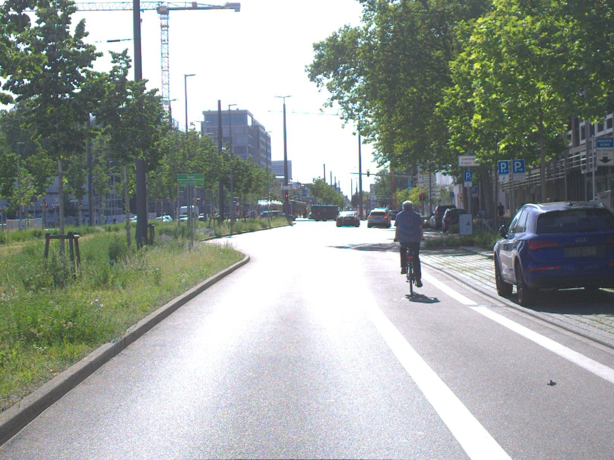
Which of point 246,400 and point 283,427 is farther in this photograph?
point 246,400

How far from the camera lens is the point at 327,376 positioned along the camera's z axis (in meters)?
12.9

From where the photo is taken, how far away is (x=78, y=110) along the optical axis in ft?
82.9

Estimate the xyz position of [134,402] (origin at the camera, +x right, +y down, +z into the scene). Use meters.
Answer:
(-1.45, 1.44, 11.01)

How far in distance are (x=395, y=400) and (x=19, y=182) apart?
213 feet

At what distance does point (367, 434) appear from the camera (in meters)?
9.29

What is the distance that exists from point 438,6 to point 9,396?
63577mm

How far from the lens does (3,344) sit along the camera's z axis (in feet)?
46.9

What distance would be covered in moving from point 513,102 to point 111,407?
29390mm

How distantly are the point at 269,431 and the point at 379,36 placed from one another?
62372 mm

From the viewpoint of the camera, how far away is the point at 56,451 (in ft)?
28.8

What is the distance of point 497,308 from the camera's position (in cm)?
2275

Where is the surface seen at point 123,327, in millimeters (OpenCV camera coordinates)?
(-2399, 1274, 17151)

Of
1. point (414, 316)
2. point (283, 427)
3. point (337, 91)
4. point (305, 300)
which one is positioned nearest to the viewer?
point (283, 427)

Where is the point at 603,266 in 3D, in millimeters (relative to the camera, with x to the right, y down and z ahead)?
(4691, 578, 20869)

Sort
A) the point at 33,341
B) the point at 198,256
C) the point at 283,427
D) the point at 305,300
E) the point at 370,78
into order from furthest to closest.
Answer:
the point at 370,78, the point at 198,256, the point at 305,300, the point at 33,341, the point at 283,427

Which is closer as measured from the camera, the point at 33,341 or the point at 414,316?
the point at 33,341

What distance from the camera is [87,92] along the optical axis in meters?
25.2

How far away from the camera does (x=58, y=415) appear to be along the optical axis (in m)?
10.2

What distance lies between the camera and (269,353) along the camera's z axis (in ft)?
49.3

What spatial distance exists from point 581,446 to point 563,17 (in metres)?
18.1

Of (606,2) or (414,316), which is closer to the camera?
(414,316)

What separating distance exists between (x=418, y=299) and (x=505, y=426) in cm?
1522
